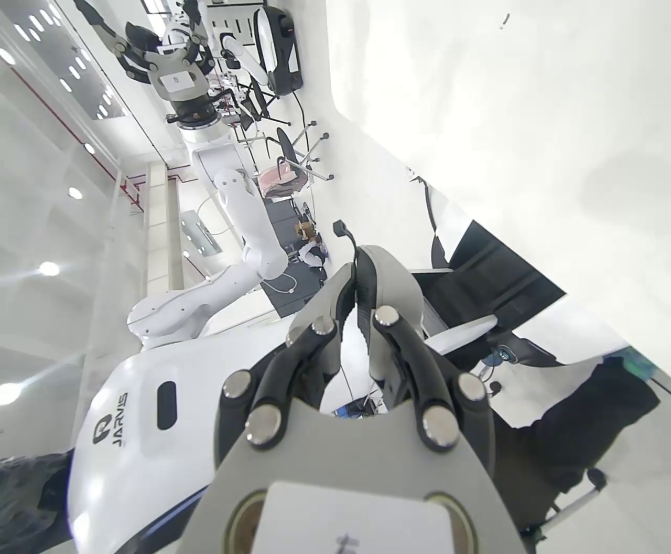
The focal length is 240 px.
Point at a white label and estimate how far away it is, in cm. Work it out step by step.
Pixel: (301, 518)
Edge pixels: (261, 517), (448, 517)
Size in the image = 448 - 261 = 187 px
Actual size ≈ 3.6 cm
Depth = focal length × actual size / size in the image = 240 × 3.6 / 187 = 4.6 cm
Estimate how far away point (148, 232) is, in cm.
548.3
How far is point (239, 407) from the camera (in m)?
0.07
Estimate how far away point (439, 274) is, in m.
0.79
